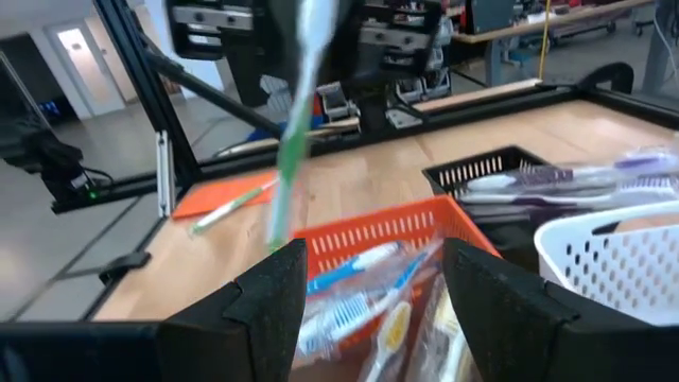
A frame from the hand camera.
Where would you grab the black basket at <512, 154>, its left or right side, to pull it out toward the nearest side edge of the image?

right

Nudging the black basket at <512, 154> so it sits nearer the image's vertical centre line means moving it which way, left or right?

left

